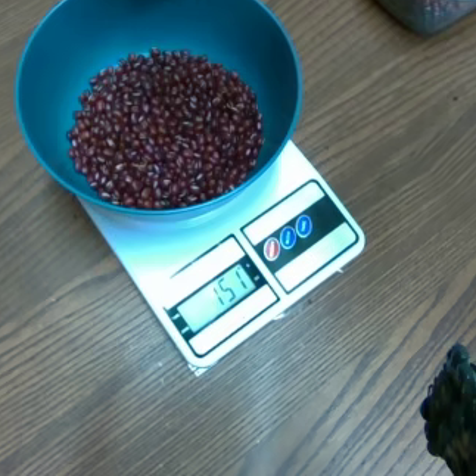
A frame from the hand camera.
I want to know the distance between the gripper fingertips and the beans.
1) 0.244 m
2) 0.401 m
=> 1
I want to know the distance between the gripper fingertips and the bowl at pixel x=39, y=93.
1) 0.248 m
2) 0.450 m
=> 1
